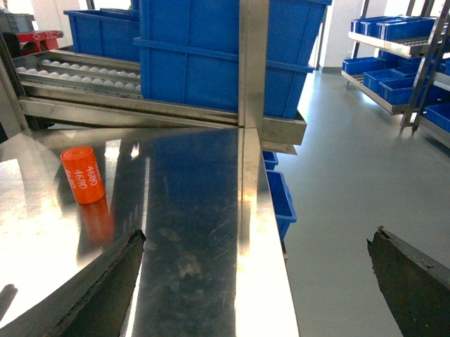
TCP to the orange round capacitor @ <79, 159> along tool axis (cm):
29.8
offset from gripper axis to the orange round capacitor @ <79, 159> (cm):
24.1 to the left, 12.3 down
